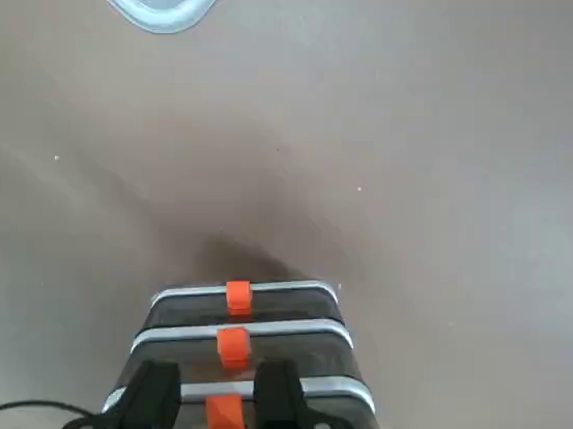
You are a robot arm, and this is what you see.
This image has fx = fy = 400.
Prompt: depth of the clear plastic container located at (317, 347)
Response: I'd say 21.6 cm.

